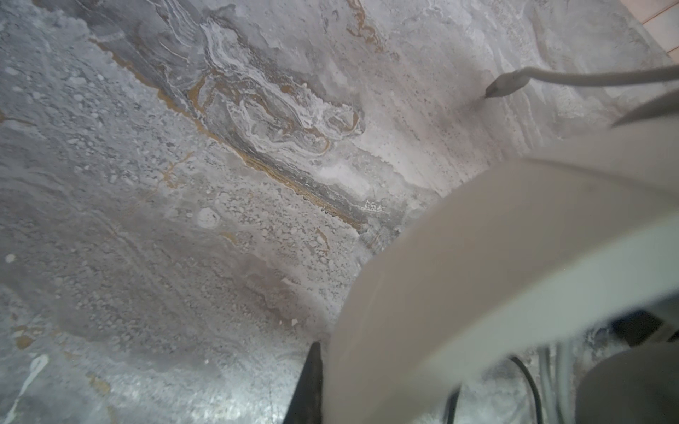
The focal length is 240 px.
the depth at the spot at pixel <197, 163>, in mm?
125

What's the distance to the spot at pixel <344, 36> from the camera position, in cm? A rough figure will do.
16

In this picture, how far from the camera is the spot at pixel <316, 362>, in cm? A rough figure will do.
8

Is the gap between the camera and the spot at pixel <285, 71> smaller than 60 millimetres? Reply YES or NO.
NO

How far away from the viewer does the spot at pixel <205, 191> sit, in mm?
126

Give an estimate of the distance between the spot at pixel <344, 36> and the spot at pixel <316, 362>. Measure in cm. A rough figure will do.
18

